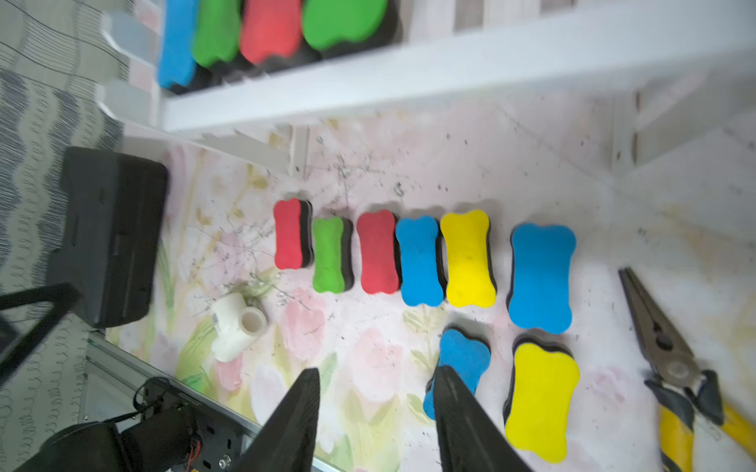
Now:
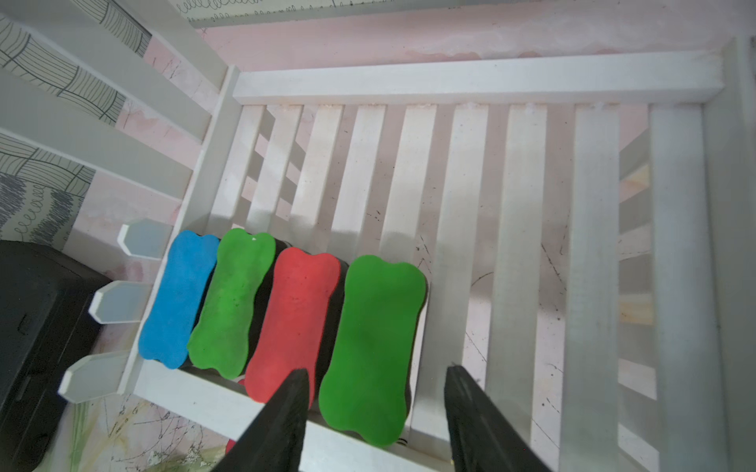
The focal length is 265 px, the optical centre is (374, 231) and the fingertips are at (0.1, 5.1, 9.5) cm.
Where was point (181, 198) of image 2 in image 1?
out of view
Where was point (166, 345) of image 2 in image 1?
[176, 67]
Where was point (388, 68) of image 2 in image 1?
out of view
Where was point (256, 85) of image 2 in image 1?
out of view
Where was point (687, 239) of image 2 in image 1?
out of view
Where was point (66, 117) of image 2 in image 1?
out of view
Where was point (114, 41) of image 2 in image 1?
out of view
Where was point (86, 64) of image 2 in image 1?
out of view
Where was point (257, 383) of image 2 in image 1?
[250, 41]
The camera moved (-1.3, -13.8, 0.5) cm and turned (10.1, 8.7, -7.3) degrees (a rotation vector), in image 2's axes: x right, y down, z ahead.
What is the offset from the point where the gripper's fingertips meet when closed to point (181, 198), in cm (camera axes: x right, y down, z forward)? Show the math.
Same point in image 1: out of view, so can't triangulate
Estimated depth ≈ 17.2 cm
Right of the camera ≈ -12.6 cm
Down from the camera ≈ -2.0 cm
From the fingertips = (right, down, depth) − fingertips = (-12.6, -2.0, 17.2) − (0.1, 5.1, 9.5) = (-12.7, -7.1, 7.7) cm
Between the fingers? no
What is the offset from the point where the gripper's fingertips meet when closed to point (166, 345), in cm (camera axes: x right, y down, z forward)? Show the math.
Same point in image 1: (176, 67)
Lens distortion: small
With the camera's turn undone = (176, 67) rotated by (-10.1, -8.7, 7.3) degrees = (152, 84)
Disparity in y = 84 − 345 = -261 px
Pixels from centre = 84 − 231 = -147 px
Depth = (focal length × move down − pixels from centre × move ahead) ÷ disparity = (265 × (-13.8) − (-147) × 0.5) ÷ (-261) = (-3657 − (-73.5)) ÷ (-261) = -3583.5 ÷ (-261) = 13.7 cm
Right of the camera ≈ -10.8 cm
Down from the camera ≈ 5.6 cm
From the fingertips = (right, down, depth) − fingertips = (-10.8, 5.6, 13.7) − (0.1, 5.1, 9.5) = (-10.9, 0.5, 4.2) cm
Between the fingers? no
